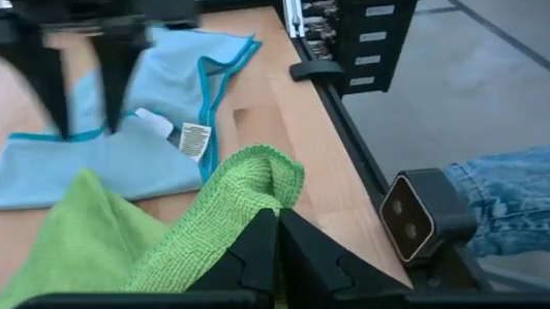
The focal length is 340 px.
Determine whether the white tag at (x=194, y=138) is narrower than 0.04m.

Yes

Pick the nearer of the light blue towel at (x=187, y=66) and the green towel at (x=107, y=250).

The green towel

